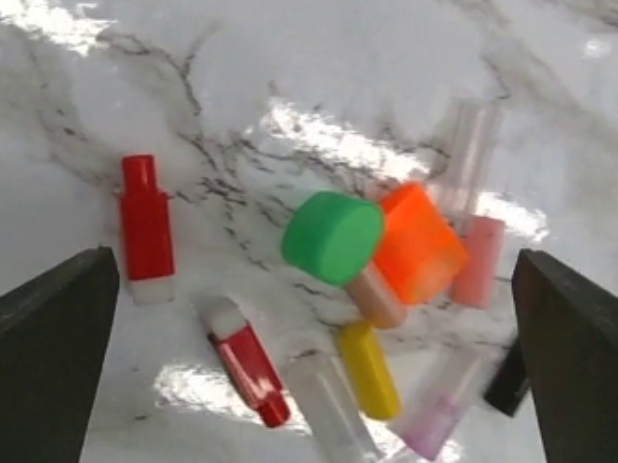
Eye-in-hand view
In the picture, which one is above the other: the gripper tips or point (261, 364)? the gripper tips
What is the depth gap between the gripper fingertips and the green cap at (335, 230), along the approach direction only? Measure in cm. ~3.6 cm
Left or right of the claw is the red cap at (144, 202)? left
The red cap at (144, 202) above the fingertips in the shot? yes
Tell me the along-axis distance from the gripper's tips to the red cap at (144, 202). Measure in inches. ~1.7 in
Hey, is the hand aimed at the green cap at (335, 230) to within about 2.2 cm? no
